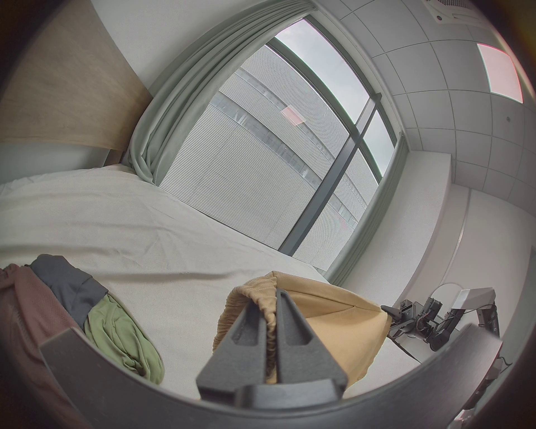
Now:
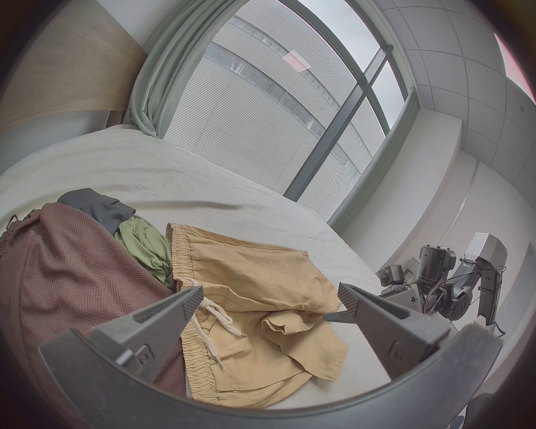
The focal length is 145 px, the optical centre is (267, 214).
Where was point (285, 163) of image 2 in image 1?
[282, 215]
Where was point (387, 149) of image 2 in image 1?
[381, 196]
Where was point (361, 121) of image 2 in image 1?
[354, 171]
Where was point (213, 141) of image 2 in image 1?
[210, 192]
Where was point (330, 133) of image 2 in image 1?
[326, 184]
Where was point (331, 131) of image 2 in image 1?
[327, 182]
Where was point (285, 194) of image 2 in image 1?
[281, 248]
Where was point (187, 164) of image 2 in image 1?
[178, 219]
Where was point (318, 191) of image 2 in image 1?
[316, 242]
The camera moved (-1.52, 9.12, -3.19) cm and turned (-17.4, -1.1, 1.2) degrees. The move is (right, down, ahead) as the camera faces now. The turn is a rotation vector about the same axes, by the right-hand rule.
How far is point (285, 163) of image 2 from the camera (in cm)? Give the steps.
Same point in image 1: (282, 215)
Lens distortion: small
With the camera's turn undone = (282, 215) rotated by (17.4, 1.1, -1.2) degrees = (285, 169)
Shift in y = 169 - 163 = 6 px, too small to triangulate
Depth by eye ~ 141.1 cm
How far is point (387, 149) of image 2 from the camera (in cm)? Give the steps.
Same point in image 1: (381, 196)
Lens distortion: too large to triangulate
Depth by eye ~ 149.9 cm
